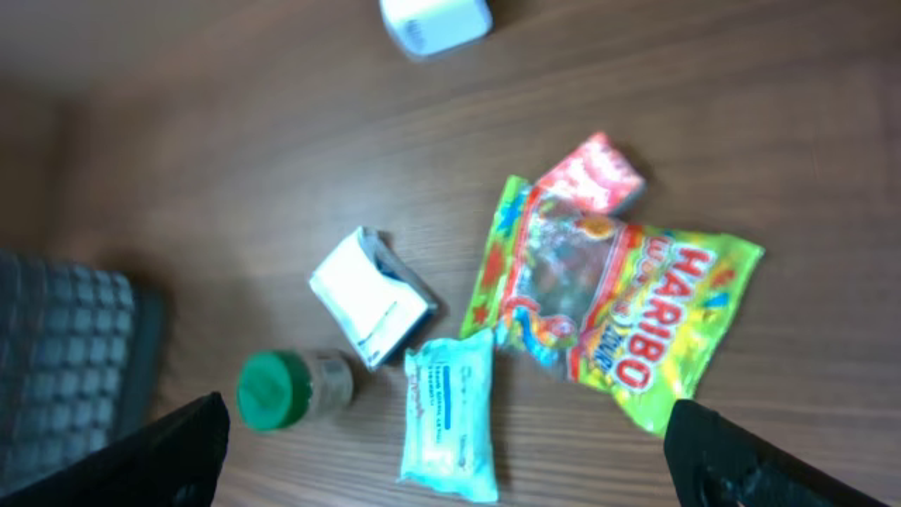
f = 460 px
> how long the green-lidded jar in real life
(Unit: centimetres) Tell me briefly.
Roughly 9.9 cm.
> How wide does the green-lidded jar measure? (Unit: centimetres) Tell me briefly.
My estimate is 5.6 cm.
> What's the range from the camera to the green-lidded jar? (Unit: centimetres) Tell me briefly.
I'd say 36.8 cm.
